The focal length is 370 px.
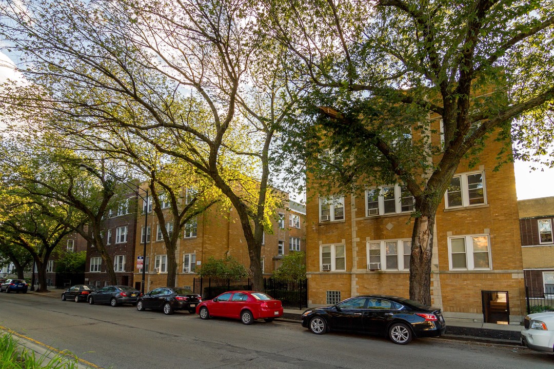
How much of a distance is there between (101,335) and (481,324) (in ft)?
45.4

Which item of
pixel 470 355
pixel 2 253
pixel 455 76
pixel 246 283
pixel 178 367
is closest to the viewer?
pixel 178 367

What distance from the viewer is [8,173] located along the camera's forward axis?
2528 centimetres

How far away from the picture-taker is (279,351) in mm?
9531

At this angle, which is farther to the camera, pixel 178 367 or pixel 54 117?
pixel 54 117

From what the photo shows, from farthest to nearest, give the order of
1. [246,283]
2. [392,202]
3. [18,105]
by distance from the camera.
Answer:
[246,283] > [392,202] > [18,105]

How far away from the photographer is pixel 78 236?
59.2m

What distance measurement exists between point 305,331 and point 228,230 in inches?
836

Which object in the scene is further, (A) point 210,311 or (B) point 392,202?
(B) point 392,202

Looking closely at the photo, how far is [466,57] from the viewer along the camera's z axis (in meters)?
11.4

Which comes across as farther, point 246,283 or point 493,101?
point 246,283

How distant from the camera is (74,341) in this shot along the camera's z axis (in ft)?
33.6

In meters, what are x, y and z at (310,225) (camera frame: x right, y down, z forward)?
(2.08, 2.56, 22.95)

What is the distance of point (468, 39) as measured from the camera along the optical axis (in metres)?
10.9

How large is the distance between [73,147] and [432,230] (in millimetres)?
17882

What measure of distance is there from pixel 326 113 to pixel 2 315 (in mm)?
16322

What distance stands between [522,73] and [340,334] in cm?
1139

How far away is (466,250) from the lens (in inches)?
683

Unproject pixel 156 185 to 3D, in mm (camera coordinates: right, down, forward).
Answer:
(-9849, 105, 30297)

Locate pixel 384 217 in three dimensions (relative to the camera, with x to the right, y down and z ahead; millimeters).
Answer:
(5855, 1794, 20062)

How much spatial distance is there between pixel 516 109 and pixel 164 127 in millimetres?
14897

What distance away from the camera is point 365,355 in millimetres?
9070

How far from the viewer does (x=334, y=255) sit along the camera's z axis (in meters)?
21.7
